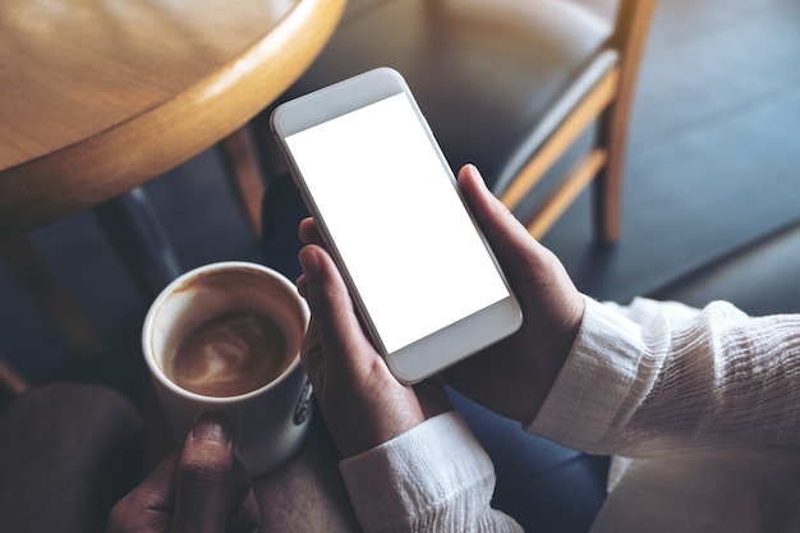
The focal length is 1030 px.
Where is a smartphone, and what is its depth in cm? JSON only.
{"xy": [396, 224], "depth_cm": 48.1}
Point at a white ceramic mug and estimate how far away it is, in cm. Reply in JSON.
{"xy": [254, 408], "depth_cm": 46.7}
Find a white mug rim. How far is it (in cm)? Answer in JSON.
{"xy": [171, 290], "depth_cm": 49.9}
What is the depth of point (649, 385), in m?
0.511
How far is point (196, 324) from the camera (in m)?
0.518
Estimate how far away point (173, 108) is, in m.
0.502
